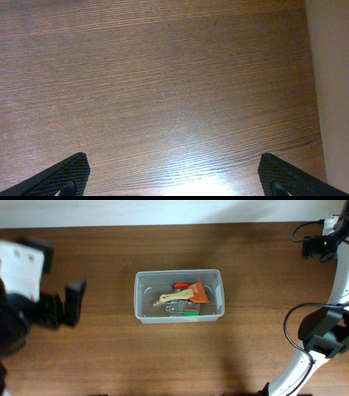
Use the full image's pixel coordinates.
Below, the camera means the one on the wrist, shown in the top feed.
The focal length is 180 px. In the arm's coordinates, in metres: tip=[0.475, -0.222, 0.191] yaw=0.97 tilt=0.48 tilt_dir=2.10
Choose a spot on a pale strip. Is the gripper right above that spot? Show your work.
Pale strip: pixel (330, 81)
Where the gripper would land: (147, 119)
Offset right in the picture ≈ 0.331 m
Offset up in the picture ≈ 0.067 m
Picture right, in the arm's axes = (cos(yaw), sin(yaw)) = (cos(0.97), sin(0.97)) = (0.565, 0.825)
Picture up, in the arm's axes = (-sin(yaw), cos(yaw)) = (-0.825, 0.565)
Move = offset right × picture right + offset up × picture up = 0.331 × (0.565, 0.825) + 0.067 × (-0.825, 0.565) = (0.132, 0.311) m
Target = tip + move = (0.475, -0.222) + (0.132, 0.311) = (0.607, 0.089) m
Distance to move = √(0.132² + 0.311²) = 0.338 m
Lined up (within 0.02 m)? 0.338 ≥ 0.02, so no
